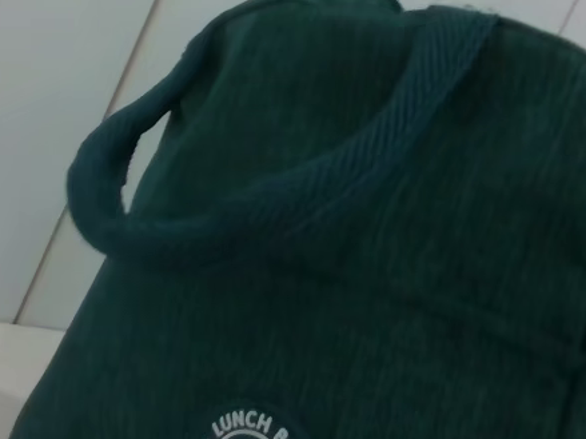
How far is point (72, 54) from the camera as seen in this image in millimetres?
417

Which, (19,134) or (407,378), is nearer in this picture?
(407,378)

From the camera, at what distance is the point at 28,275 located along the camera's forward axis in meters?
0.452

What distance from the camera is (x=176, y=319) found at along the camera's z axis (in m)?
0.256

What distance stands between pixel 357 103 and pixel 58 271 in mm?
271

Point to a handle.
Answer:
(264, 214)

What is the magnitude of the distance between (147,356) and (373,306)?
75 millimetres

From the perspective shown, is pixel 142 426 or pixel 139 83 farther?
pixel 139 83

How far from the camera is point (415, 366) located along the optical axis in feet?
0.775

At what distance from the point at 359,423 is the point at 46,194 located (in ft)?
0.869

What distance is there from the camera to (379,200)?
0.241 meters

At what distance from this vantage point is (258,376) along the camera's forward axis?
0.246 meters

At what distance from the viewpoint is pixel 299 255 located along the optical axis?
24.3cm

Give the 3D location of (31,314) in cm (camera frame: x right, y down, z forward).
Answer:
(-15.2, 5.5, 46.3)

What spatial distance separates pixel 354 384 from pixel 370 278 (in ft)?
0.103

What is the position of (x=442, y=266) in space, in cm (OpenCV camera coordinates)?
(4.3, 1.3, 23.7)

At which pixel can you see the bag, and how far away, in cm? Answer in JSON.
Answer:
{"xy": [418, 299], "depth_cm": 23.8}

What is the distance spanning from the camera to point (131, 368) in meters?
0.262
